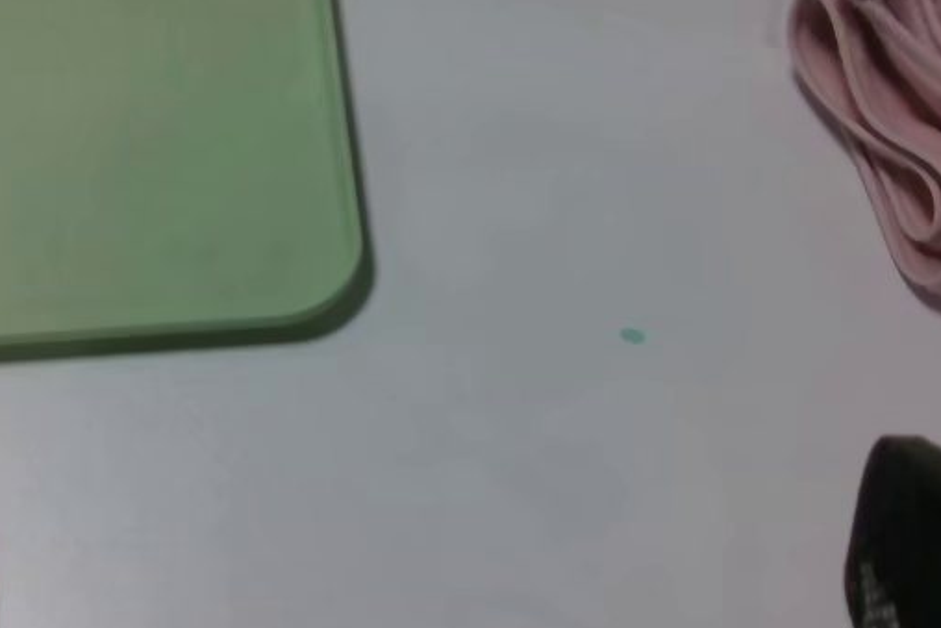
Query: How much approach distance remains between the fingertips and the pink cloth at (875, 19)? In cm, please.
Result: 34.5 cm.
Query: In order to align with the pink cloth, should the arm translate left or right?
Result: Right.
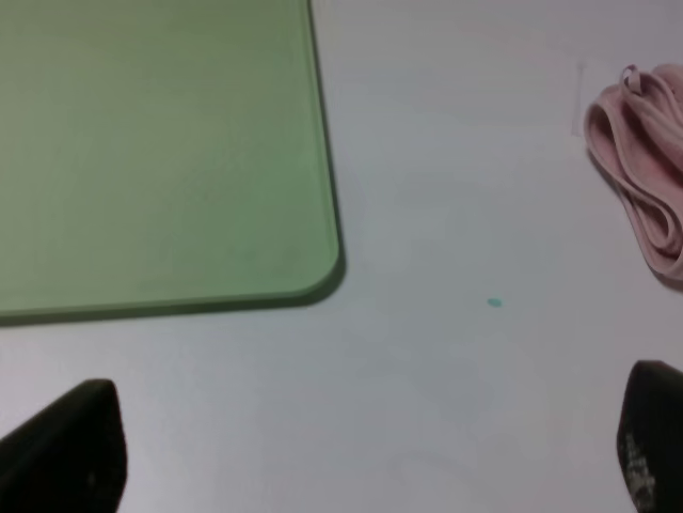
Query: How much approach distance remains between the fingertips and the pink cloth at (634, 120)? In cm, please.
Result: 35.3 cm.
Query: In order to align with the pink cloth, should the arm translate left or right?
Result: Right.
